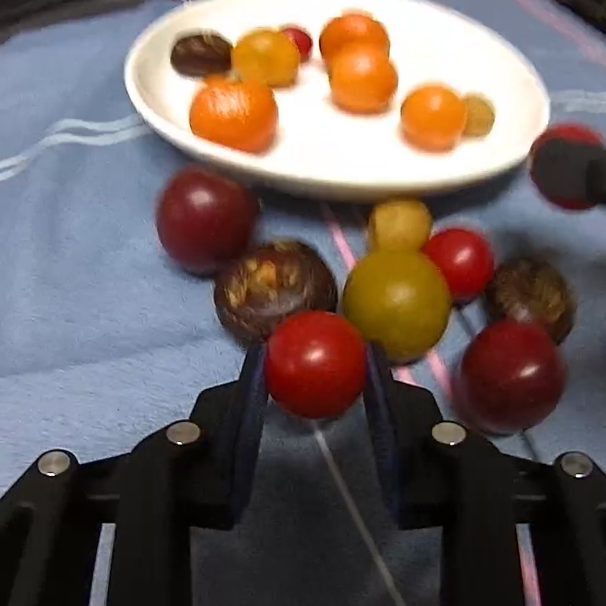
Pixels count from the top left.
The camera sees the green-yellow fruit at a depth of 131 mm.
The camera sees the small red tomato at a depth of 102 mm.
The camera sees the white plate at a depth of 287 mm.
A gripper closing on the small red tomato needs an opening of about 26 mm.
